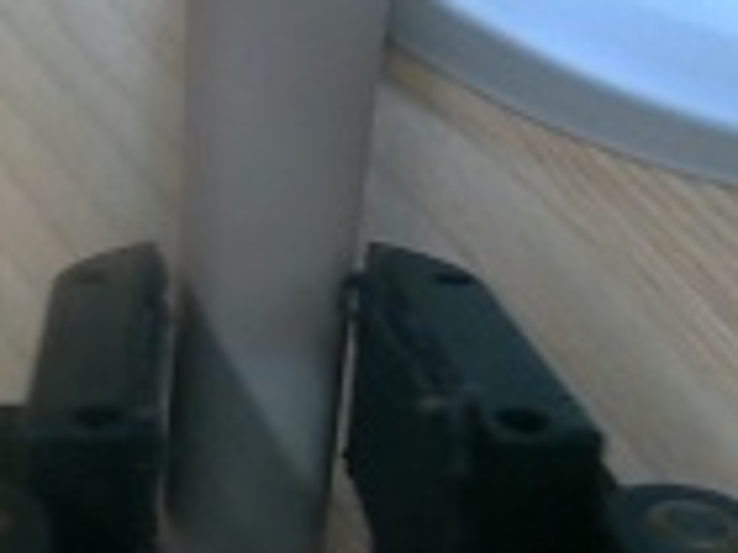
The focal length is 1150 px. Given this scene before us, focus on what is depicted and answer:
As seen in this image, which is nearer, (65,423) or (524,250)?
(65,423)

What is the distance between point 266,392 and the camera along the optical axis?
9.1cm

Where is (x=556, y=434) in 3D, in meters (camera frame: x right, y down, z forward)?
(0.011, 0.010, 0.077)

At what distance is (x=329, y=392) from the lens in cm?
9.4

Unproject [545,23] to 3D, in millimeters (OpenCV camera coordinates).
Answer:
(19, -28, 134)

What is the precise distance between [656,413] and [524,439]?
6.4cm

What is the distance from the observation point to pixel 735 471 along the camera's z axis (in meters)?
0.136

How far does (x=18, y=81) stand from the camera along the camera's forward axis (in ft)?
0.423

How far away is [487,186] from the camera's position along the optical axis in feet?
0.455

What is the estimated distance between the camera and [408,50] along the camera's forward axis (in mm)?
141

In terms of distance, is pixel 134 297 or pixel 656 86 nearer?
pixel 134 297

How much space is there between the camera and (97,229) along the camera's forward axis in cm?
12.7

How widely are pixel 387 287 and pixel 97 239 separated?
0.146 ft

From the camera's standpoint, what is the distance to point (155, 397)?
0.079 m

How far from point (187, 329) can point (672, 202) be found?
2.85 inches

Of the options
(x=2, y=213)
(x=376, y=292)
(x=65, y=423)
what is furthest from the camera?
(x=2, y=213)
